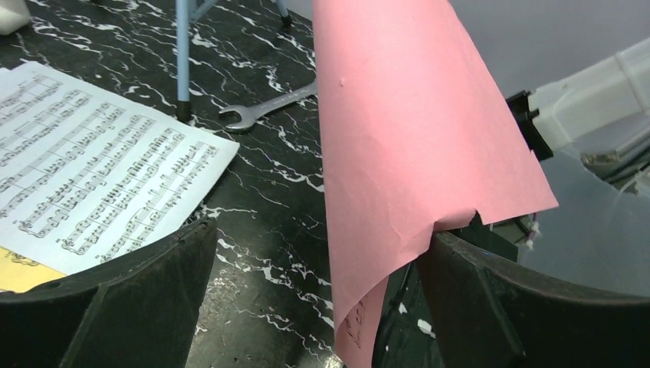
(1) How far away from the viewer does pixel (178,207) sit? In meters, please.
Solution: 0.351 m
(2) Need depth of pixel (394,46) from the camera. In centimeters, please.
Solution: 16.6 cm
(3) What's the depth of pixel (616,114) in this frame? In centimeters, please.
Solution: 32.8 cm
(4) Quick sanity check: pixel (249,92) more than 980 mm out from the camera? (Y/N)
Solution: N
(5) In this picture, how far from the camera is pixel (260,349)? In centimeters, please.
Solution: 29.5 cm
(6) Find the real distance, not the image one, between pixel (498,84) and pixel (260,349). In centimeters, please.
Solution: 64.1 cm
